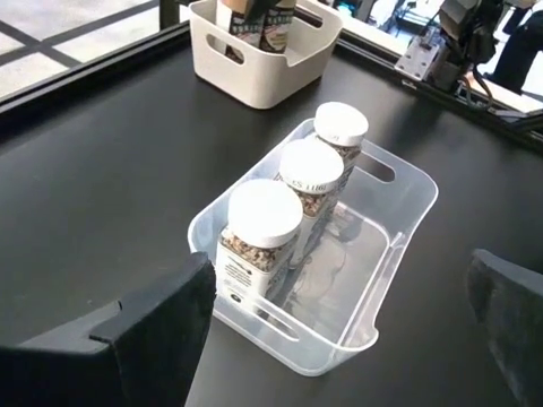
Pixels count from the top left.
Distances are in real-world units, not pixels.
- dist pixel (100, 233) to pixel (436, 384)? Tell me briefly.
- approx 314 mm
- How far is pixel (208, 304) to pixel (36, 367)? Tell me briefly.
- Around 54 mm, point to point.
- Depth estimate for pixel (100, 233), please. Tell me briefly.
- About 334 mm from the camera.
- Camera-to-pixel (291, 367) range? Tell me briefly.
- Roughly 277 mm.
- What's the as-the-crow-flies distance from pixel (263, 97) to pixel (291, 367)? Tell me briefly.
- Straight line: 335 mm.
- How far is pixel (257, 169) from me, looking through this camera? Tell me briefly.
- Pixel (257, 169) sits about 293 mm away.
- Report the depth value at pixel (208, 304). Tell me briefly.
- It's about 99 mm away.
